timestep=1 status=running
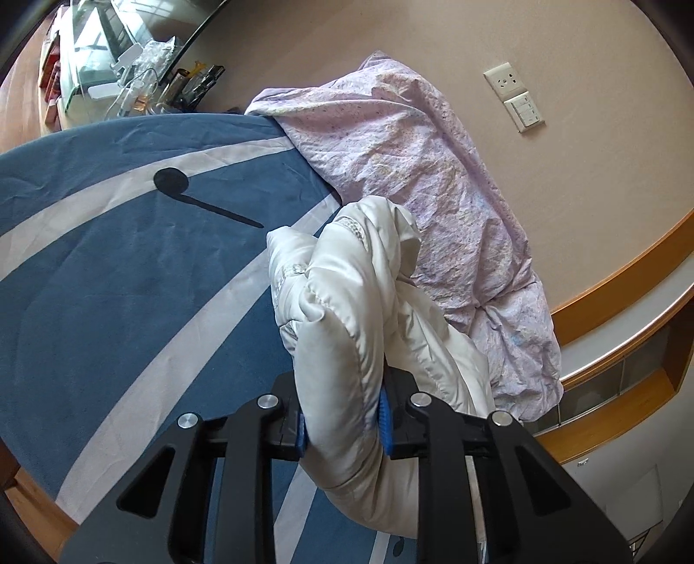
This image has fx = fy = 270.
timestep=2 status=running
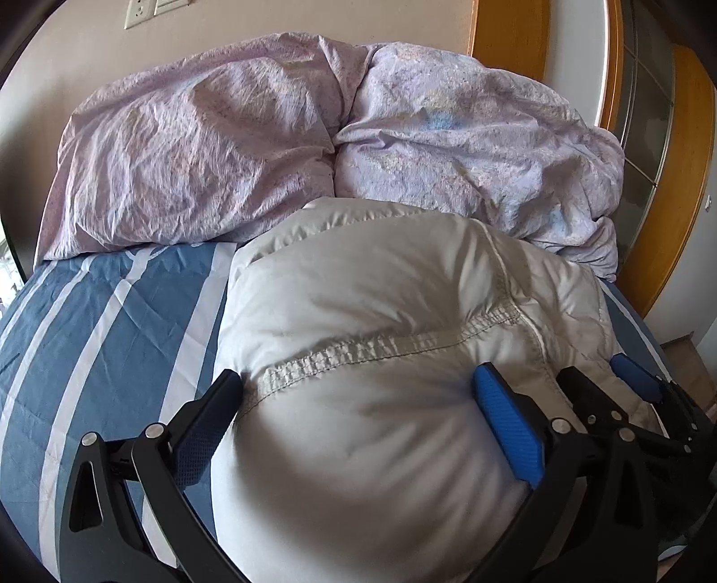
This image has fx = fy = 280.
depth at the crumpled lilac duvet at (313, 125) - 12.0 in.
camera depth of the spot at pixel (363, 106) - 12.3 in.
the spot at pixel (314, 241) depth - 5.4 in.
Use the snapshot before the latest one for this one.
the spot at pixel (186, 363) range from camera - 5.7 in.
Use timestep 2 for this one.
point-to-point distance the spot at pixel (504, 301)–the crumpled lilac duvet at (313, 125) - 12.1 in.
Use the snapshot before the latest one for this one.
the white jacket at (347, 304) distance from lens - 3.4 in.
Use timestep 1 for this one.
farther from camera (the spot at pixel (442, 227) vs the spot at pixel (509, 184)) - The spot at pixel (509, 184).
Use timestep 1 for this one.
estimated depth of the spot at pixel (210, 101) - 23.3 in.
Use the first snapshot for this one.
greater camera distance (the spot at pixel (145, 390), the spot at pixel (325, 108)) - The spot at pixel (325, 108).
